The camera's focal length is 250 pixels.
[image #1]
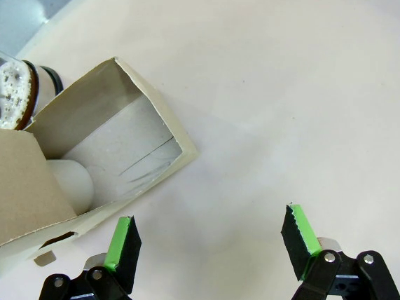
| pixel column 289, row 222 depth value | 12.6 cm. |
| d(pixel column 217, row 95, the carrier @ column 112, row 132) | 11.5 cm. |
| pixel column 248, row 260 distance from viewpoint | 22.9 cm. |
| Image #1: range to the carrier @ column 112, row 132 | 25.5 cm. |
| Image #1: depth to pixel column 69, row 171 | 21.8 cm. |
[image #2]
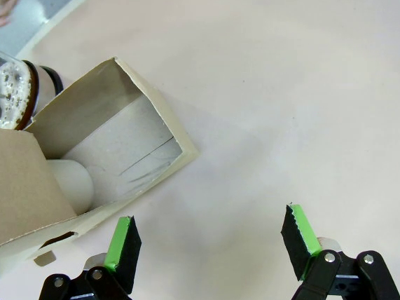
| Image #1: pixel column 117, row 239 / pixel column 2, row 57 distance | 18.5 cm. |
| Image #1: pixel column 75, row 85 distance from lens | 16.8 cm. |
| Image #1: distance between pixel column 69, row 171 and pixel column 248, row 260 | 19.3 cm. |
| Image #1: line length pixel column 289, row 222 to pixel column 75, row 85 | 16.8 cm. |
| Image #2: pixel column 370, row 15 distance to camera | 22.7 cm. |
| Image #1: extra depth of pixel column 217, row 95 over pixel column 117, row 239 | 13.0 cm. |
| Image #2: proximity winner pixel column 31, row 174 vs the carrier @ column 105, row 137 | Pixel column 31, row 174. |
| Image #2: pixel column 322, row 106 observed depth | 23.0 cm. |
